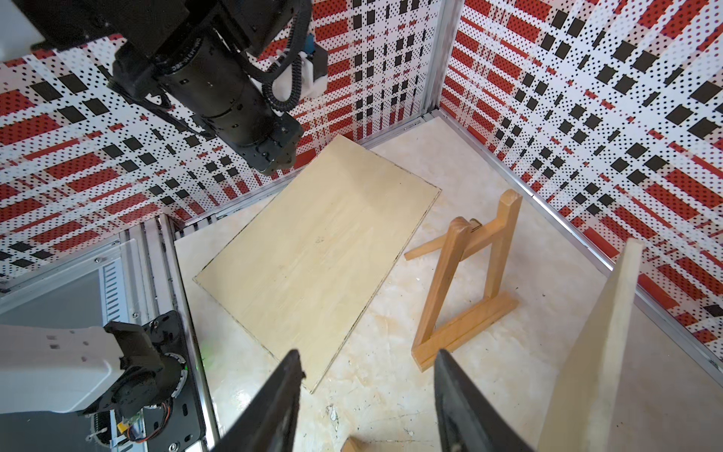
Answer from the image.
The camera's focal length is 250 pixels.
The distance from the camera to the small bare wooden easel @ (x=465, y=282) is 48.4 cm.
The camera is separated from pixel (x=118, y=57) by 18.0 cm.
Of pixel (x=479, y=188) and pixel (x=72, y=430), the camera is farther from pixel (x=479, y=188).
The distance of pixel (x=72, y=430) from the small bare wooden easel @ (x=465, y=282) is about 66.8 cm.
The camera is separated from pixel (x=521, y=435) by 37.4 cm.
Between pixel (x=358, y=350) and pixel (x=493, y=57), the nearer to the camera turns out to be pixel (x=358, y=350).
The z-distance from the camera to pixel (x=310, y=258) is 50.5 cm.
